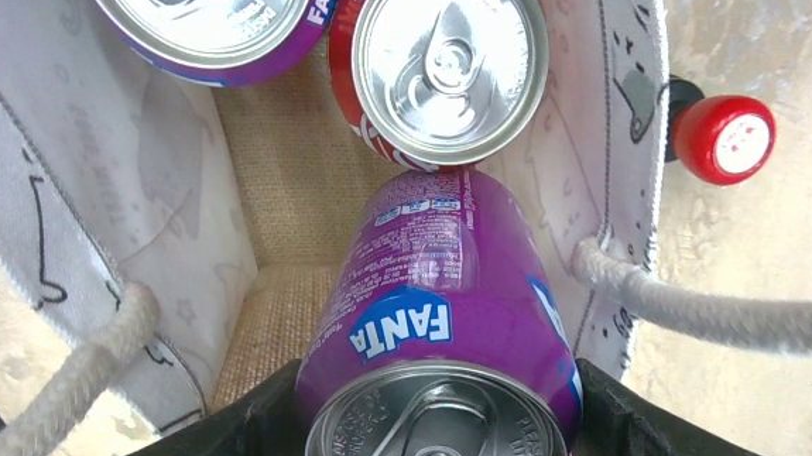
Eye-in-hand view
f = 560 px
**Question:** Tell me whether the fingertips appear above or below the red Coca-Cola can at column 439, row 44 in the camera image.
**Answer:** The fingertips appear below the red Coca-Cola can at column 439, row 44 in the camera image.

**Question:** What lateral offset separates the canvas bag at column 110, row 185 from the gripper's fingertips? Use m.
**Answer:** Looks like 0.092m left.

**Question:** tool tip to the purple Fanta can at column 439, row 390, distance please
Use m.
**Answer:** roughly 0.044m

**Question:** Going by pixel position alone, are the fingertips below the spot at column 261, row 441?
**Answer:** No.

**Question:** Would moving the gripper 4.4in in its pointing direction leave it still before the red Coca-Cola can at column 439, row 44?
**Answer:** No

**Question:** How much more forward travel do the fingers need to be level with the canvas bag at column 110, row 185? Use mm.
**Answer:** I'd say 42mm.

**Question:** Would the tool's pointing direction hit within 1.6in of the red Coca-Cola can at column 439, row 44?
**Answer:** No

